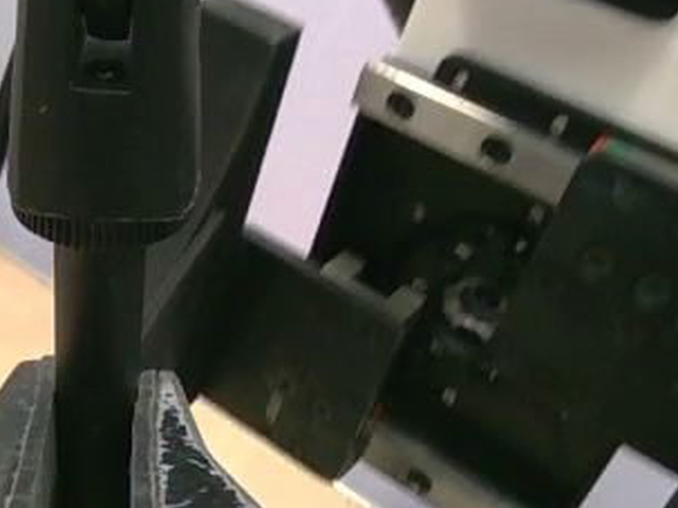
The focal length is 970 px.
Quick one: depth of the surface at (164, 97)? Reply in plain English. -> The depth is 9.9cm.
camera to the surface at (77, 245) distance pls
Reply in plain English. -> Somewhere near 10.4cm.
Compute the depth of the surface at (10, 254) in camera coordinates. Reply in plain English. -> About 66.6cm.
quick q: the surface at (274, 392) farther from cam than the surface at (549, 74)? Return a boolean. -> true
The surface at (573, 99) closer than 9cm to the lens? Return a boolean. -> false
